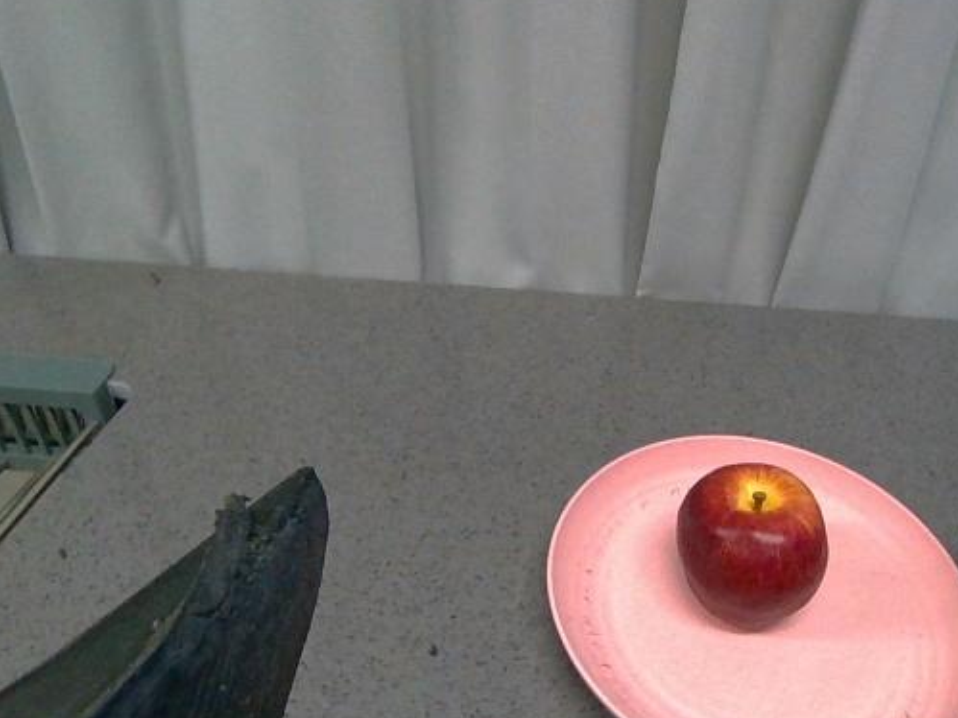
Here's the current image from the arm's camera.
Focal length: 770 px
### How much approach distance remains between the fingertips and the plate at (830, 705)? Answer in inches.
6.2 in.

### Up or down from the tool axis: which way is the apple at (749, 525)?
Down.

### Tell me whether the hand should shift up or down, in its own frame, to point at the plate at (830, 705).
Down.

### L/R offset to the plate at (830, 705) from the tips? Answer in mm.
Right by 119 mm.

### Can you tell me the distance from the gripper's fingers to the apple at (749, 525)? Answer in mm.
294 mm.

